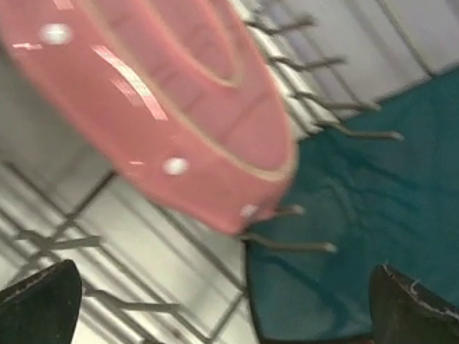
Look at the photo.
Question: Will moving the gripper forward by 100 millimeters undershoot the pink plate seen at (108, 11) at the fingertips? (yes/no)
Answer: No.

Question: I need the pink plate seen at (108, 11) lined up with the gripper without moving the gripper. Should I move it left or right, as it appears in the image?
Answer: right

